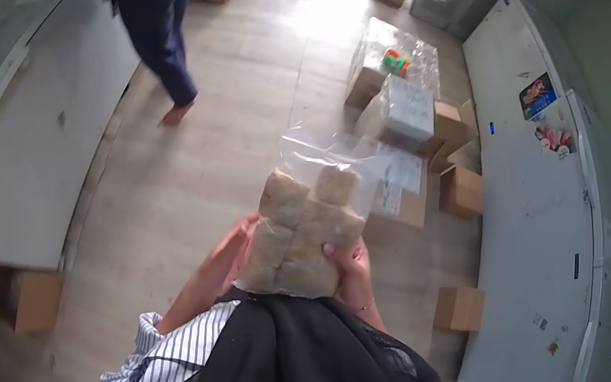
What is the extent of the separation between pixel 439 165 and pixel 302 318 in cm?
163.7

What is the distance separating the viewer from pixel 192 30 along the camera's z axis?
170.4cm

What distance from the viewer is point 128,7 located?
2.819ft

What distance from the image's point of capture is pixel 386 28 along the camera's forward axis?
1.603 meters

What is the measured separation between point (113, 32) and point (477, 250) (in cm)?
218.4

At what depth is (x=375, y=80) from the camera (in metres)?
1.460

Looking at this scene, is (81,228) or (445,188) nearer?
(81,228)

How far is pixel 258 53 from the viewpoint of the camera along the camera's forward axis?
1.651 m

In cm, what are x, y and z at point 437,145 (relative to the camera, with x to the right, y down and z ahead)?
(69.7, -23.7, 143.5)

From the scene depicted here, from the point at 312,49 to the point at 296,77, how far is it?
0.318 meters

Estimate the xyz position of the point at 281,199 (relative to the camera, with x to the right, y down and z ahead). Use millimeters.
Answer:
(-27, 9, 335)

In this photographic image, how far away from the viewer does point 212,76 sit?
1.563 meters

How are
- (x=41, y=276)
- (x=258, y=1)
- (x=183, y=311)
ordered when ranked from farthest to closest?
(x=258, y=1) → (x=41, y=276) → (x=183, y=311)

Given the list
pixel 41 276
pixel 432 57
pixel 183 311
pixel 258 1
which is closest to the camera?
pixel 183 311

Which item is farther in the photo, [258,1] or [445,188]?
[258,1]

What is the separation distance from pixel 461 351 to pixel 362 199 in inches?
72.01

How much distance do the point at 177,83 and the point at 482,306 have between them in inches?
79.09

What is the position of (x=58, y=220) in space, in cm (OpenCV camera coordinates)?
(-121.2, 13.6, 108.9)

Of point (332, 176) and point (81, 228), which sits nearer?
point (332, 176)

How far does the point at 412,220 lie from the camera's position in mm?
1123

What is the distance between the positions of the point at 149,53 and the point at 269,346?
1.349 meters

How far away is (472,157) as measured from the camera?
5.522 ft

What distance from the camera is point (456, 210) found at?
5.165 ft
